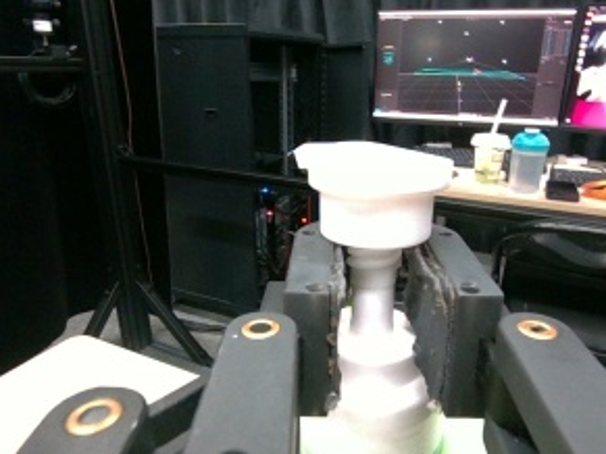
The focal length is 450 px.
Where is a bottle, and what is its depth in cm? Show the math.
Position in the image: (529, 142)
Endpoints: (512, 158), (545, 163)
Size in pixels = √((545 − 512)² + (163 − 158)²) = 33 px
Actual size ≈ 7.9 cm
Depth = focal length × actual size / size in pixels = 450 × 7.9 / 33 = 107.7 cm
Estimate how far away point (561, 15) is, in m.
1.351
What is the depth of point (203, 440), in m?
0.050
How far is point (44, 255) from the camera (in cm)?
150.5
